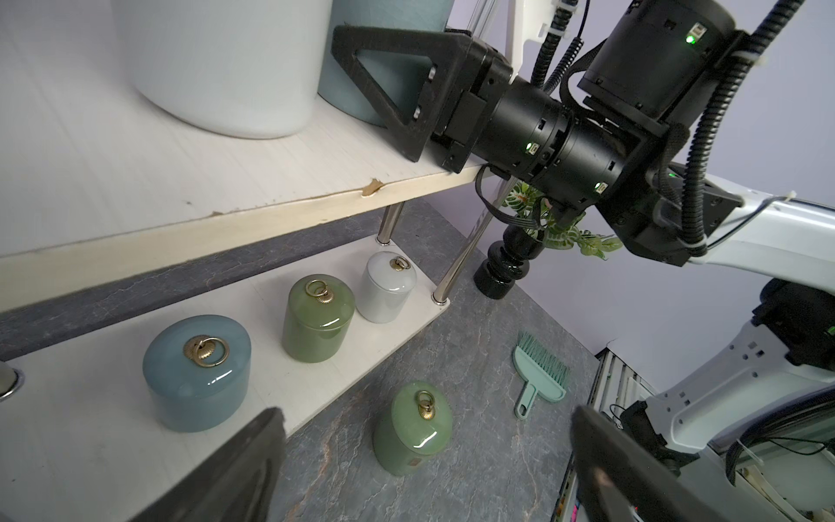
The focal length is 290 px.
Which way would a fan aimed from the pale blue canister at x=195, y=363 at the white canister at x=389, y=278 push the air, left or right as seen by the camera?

right

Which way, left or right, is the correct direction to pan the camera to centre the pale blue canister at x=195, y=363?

left

